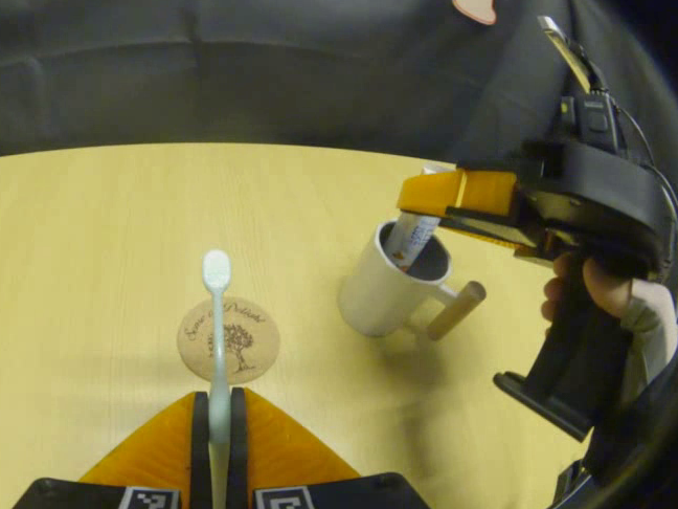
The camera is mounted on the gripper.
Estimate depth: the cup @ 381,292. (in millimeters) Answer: approx. 340 millimeters
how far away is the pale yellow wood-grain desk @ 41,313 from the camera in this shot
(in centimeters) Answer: approx. 26 centimeters
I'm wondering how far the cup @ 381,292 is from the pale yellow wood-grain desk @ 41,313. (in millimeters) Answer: approx. 382 millimeters
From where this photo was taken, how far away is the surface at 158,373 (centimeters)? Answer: approx. 28 centimeters
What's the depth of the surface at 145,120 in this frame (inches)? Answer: approx. 20 inches
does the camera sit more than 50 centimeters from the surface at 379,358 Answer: no
